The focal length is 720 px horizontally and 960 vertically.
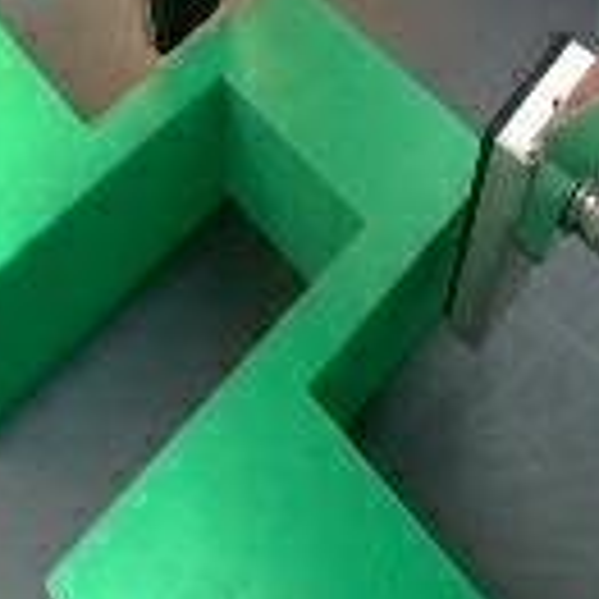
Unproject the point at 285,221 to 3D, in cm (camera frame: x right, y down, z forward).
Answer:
(-0.3, -1.3, 15.6)

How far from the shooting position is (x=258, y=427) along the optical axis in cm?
11.4

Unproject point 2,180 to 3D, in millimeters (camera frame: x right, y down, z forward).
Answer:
(-57, -17, 134)

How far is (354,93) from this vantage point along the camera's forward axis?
0.146 meters

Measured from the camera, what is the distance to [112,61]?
19.1 cm

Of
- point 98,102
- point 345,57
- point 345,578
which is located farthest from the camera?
point 98,102

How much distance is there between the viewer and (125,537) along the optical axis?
106 mm

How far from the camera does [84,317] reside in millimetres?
151

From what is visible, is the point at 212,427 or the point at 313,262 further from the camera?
the point at 313,262

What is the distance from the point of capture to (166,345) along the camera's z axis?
0.506 feet

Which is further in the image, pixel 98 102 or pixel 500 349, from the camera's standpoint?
pixel 98 102

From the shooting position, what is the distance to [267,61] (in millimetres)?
149

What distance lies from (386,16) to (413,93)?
6.2 centimetres

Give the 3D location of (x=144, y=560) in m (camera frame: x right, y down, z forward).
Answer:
(-0.023, 0.029, 0.104)

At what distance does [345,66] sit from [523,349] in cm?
6.0

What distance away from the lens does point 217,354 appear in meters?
0.154

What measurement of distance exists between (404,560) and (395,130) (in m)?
0.065

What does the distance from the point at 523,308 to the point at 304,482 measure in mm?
74

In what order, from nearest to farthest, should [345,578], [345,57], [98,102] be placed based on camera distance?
[345,578], [345,57], [98,102]

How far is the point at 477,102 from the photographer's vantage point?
188 millimetres

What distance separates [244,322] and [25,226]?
0.162 feet

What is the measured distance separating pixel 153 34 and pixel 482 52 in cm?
9.2
